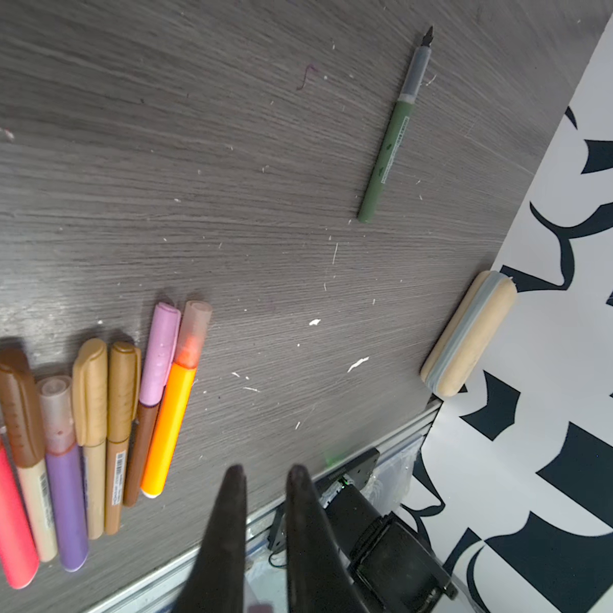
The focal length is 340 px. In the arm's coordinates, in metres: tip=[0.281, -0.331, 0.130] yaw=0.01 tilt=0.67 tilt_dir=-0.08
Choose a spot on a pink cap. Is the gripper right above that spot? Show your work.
Pink cap: at (164, 333)
Where the gripper would land: (116, 302)
Offset right in the image ≈ 0.018 m
Offset up in the image ≈ -0.020 m
Image right, in the arm's axes = (cos(yaw), sin(yaw)) = (cos(0.01), sin(0.01)) = (1.000, 0.010)
Image up, in the arm's axes = (-sin(yaw), cos(yaw)) = (-0.010, 1.000)
Move = offset right × image right + offset up × image up = 0.018 × (1.000, 0.010) + (-0.020) × (-0.010, 1.000) = (0.018, -0.020) m
Target = tip + move = (0.281, -0.331) + (0.018, -0.020) = (0.299, -0.351) m
Distance to move = √(0.018² + (-0.020)²) = 0.027 m
Lined up (within 0.02 m)? 0.027 ≥ 0.02, so no
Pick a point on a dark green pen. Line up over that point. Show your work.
Dark green pen: at (419, 62)
Where the gripper would land: (116, 302)
Offset right in the image ≈ 0.212 m
Offset up in the image ≈ 0.101 m
Image right, in the arm's axes = (cos(yaw), sin(yaw)) = (cos(0.01), sin(0.01)) = (1.000, 0.010)
Image up, in the arm's axes = (-sin(yaw), cos(yaw)) = (-0.010, 1.000)
Move = offset right × image right + offset up × image up = 0.212 × (1.000, 0.010) + 0.101 × (-0.010, 1.000) = (0.211, 0.103) m
Target = tip + move = (0.281, -0.331) + (0.211, 0.103) = (0.492, -0.228) m
Distance to move = √(0.211² + 0.103²) = 0.235 m
Lined up before moving (within 0.02 m)? 0.235 ≥ 0.02, so no
